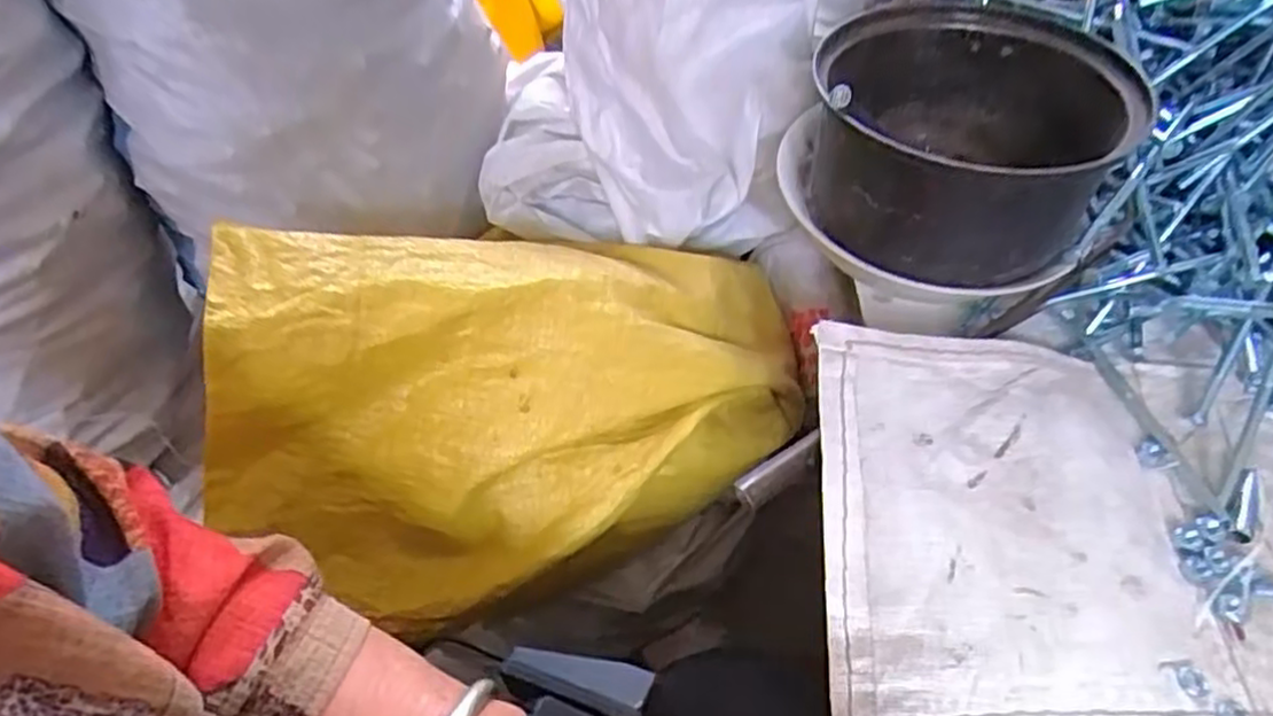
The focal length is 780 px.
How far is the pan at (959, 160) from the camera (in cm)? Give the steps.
Edges: (818, 134), (1150, 134)
True size ≈ 18.8 cm
Size in pixels = 1150 - 818 = 332 px
Depth = focal length * true size / size in pixels = 780 * 18.8 / 332 = 44.2 cm
